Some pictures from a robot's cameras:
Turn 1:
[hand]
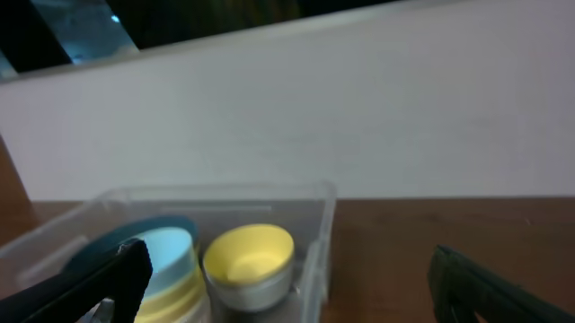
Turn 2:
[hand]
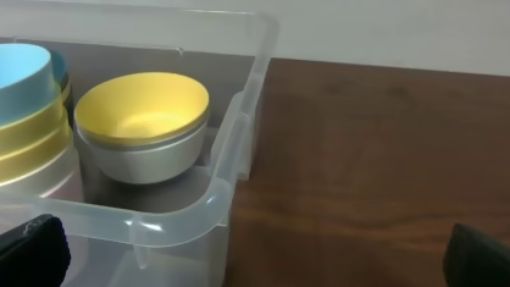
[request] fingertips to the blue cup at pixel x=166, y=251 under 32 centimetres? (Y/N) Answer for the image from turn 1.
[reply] Y
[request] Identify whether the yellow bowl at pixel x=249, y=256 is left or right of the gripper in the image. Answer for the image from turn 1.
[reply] Left
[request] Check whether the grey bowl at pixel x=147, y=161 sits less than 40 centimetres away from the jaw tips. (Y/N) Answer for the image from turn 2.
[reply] Y
